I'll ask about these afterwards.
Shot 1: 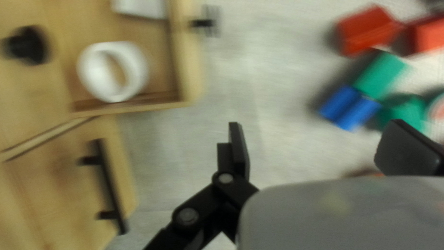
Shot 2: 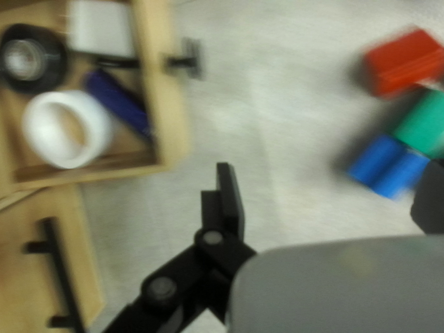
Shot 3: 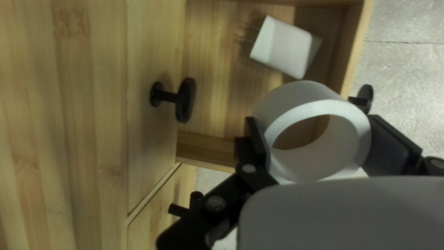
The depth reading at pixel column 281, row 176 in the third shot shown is 15.2 cm.
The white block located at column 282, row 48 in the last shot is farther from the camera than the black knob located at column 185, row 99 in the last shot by 6.0 cm.
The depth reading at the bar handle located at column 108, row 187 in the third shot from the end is 28.5 cm.
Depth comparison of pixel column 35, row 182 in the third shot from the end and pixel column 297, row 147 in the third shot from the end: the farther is pixel column 297, row 147 in the third shot from the end.
